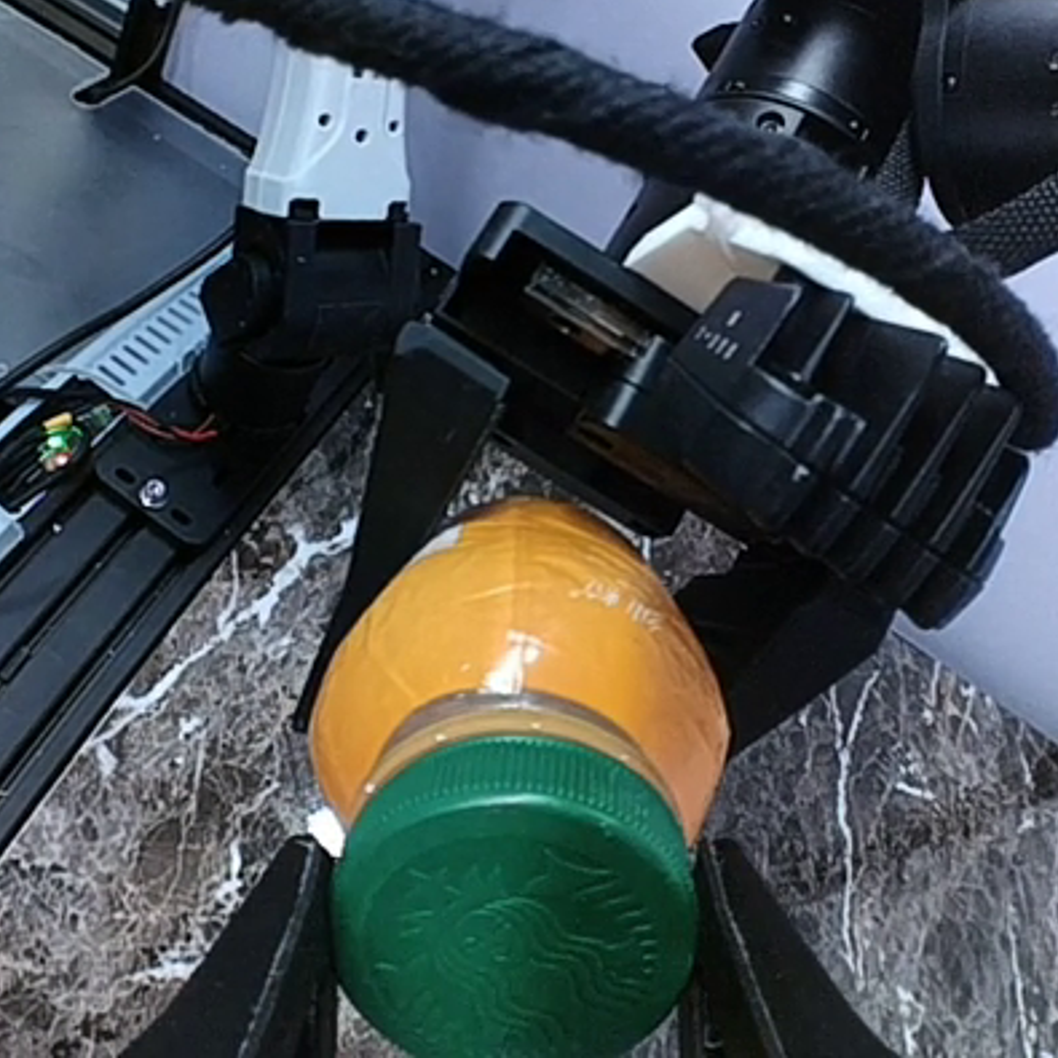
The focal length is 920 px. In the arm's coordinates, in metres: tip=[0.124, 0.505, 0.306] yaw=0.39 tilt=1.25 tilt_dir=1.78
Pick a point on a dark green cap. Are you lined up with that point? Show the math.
Dark green cap: at (512, 895)
Spot straight below the gripper: (510, 883)
Offset right in the image ≈ -0.009 m
Offset up in the image ≈ -0.005 m
Image right, in the arm's axes = (cos(yaw), sin(yaw)) = (cos(0.39), sin(0.39)) = (0.925, 0.380)
Image up, in the arm's axes = (-sin(yaw), cos(yaw)) = (-0.380, 0.925)
Move = offset right × image right + offset up × image up = -0.009 × (0.925, 0.380) + (-0.005) × (-0.380, 0.925) = (-0.006, -0.008) m
Target = tip + move = (0.124, 0.505) + (-0.006, -0.008) = (0.118, 0.497) m
Distance to move = √((-0.006)² + (-0.008)²) = 0.010 m
Lined up (within 0.02 m)? 0.010 < 0.02, so yes
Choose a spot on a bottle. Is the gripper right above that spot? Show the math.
Bottle: at (523, 729)
Spot straight below the gripper: (510, 883)
Offset right in the image ≈ -0.007 m
Offset up in the image ≈ 0.012 m
Image right, in the arm's axes = (cos(yaw), sin(yaw)) = (cos(0.39), sin(0.39)) = (0.925, 0.380)
Image up, in the arm's axes = (-sin(yaw), cos(yaw)) = (-0.380, 0.925)
Move = offset right × image right + offset up × image up = -0.007 × (0.925, 0.380) + 0.012 × (-0.380, 0.925) = (-0.011, 0.008) m
Target = tip + move = (0.124, 0.505) + (-0.011, 0.008) = (0.113, 0.513) m
Distance to move = √((-0.011)² + 0.008²) = 0.014 m
Lined up (within 0.02 m)? 0.014 < 0.02, so yes
